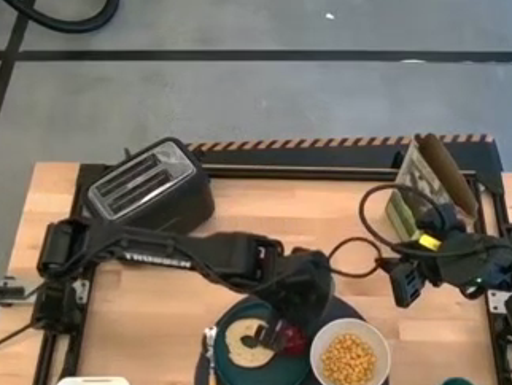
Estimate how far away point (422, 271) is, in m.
0.705
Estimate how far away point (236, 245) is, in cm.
70.1
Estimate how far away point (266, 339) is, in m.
0.830
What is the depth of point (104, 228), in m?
0.673
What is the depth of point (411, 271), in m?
0.677
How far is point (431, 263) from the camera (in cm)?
70.3
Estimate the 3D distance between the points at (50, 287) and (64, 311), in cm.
11.4
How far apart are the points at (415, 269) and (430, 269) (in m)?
0.038
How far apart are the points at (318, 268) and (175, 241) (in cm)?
20.5
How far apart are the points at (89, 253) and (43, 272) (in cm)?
9.1
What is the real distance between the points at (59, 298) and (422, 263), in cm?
59.3
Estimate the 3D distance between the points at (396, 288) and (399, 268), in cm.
2.8
